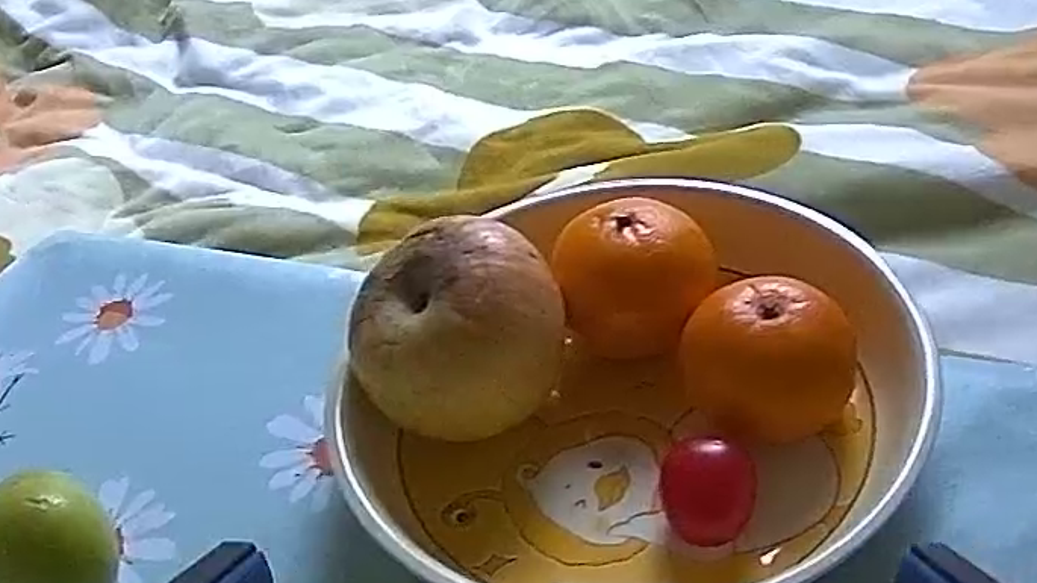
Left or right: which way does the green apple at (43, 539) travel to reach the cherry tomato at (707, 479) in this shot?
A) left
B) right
B
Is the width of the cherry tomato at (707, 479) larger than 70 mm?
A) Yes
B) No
B
